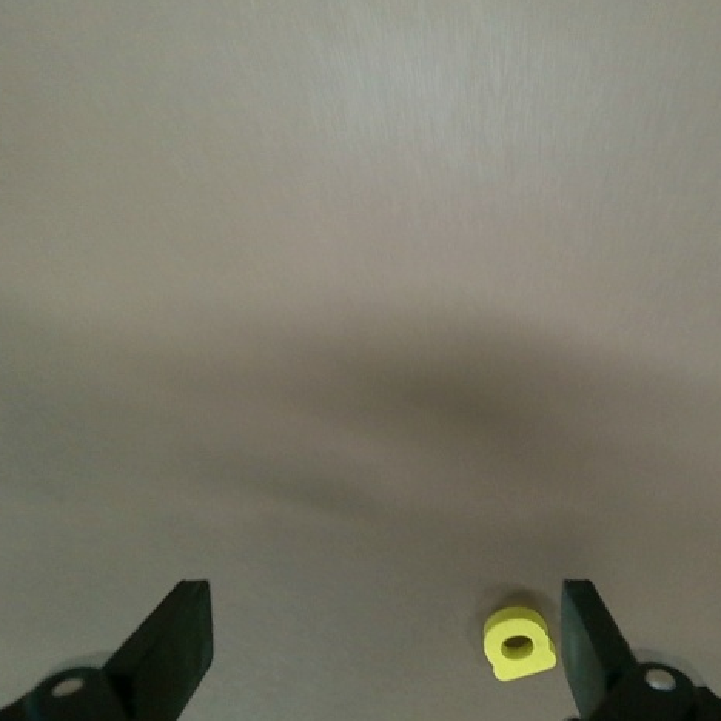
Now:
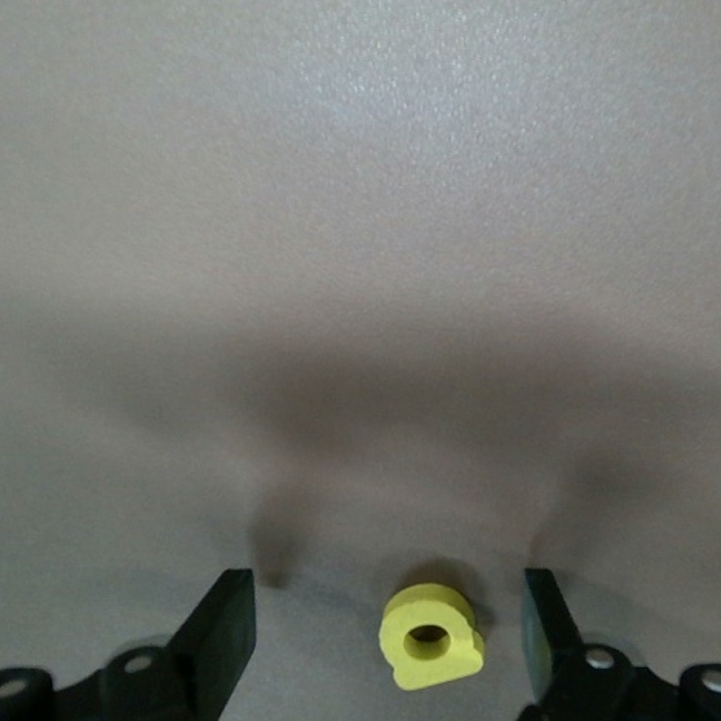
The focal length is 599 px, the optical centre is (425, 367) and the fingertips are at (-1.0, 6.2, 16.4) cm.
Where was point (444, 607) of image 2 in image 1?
[529, 623]
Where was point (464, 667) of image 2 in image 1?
[543, 664]
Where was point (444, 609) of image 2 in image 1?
[529, 624]
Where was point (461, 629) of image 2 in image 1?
[541, 638]
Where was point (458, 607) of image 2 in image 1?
[538, 622]
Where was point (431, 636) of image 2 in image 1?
[519, 643]
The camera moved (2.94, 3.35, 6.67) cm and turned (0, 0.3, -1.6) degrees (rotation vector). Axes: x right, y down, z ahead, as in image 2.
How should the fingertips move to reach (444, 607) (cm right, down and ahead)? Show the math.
Same point in image 1: (529, 623)
Lens distortion: small
With the camera's turn undone = (529, 623) rotated by (0, -0.3, 1.6) degrees = (519, 626)
Disparity in x = 519 - 444 = 75 px
Pixels from centre = 519 - 425 = 94 px
Depth = (focal length * move right - pixels from centre * move ahead) / disparity = (599 * 2.94 - 94 * 6.67) / 75 = (1761.06 - 626.98) / 75 = 1134.08 / 75 = 15.1 cm
Right of the camera = (x - centre x) * depth / focal length = (444 - 425) * 15.1 / 599 = 0.5 cm
Down from the camera = (y - centre y) * depth / focal length = (607 - 367) * 15.1 / 599 = 6.1 cm
From the fingertips = (right, down, depth) - fingertips = (0.5, 6.1, 15.1) - (-1.0, 6.2, 16.4) = (1.5, -0.1, -1.3) cm
If I closed now, would that point be between the fingertips? yes
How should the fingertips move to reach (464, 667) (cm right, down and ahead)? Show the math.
Same point in image 1: (543, 664)
Lens distortion: small
With the camera's turn undone = (543, 664) rotated by (0, -0.3, 1.6) degrees = (531, 667)
Disparity in x = 531 - 464 = 67 px
Pixels from centre = 531 - 425 = 106 px
Depth = (focal length * move right - pixels from centre * move ahead) / disparity = (599 * 2.94 - 106 * 6.67) / 67 = (1761.06 - 707.02) / 67 = 1054.04 / 67 = 15.7 cm
Right of the camera = (x - centre x) * depth / focal length = (464 - 425) * 15.7 / 599 = 1.0 cm
Down from the camera = (y - centre y) * depth / focal length = (667 - 367) * 15.7 / 599 = 7.9 cm
From the fingertips = (right, down, depth) - fingertips = (1.0, 7.9, 15.7) - (-1.0, 6.2, 16.4) = (2.0, 1.7, -0.7) cm
If I closed now, would that point be between the fingertips? maybe
